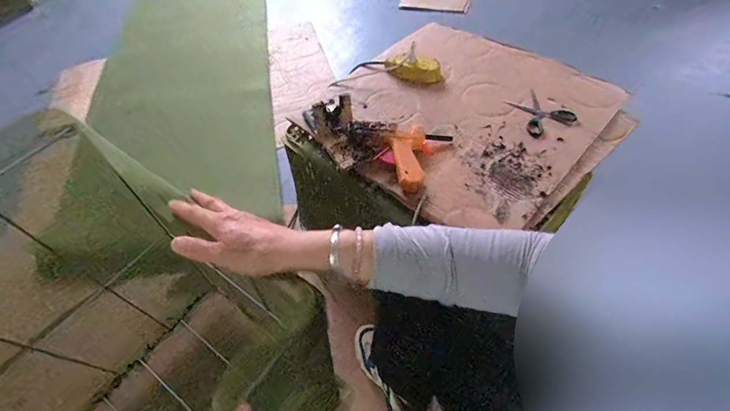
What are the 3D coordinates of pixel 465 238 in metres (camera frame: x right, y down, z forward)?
(0.093, 0.031, 0.351)

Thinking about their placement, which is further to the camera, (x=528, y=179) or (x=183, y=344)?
(x=183, y=344)

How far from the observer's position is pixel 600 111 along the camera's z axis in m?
0.79

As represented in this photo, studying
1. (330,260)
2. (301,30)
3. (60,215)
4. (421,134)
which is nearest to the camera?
(330,260)

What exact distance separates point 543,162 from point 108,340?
981mm

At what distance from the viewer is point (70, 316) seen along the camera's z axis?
844 millimetres

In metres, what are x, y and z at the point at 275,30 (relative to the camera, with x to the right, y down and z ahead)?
(-0.401, -0.779, 1.696)

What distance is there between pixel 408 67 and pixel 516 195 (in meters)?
0.40

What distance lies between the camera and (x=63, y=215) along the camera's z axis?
100.6 centimetres

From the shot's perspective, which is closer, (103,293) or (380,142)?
(380,142)

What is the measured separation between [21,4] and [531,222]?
2.64 meters

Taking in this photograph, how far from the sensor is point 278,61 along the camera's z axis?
156.6 centimetres

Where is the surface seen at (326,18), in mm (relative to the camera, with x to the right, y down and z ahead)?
(-175, -838, 1705)

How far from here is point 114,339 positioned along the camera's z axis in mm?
843

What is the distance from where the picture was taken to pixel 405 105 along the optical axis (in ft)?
2.82

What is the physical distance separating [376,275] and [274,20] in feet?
5.63

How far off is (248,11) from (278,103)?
536 millimetres

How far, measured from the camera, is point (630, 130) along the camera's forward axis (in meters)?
0.77

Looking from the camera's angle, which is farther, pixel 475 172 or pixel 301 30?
pixel 301 30

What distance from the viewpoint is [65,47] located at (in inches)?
84.38

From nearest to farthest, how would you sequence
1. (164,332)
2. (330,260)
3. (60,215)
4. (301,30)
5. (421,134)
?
1. (330,260)
2. (421,134)
3. (164,332)
4. (60,215)
5. (301,30)

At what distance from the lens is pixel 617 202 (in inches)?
31.43

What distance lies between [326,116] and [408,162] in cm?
19.6
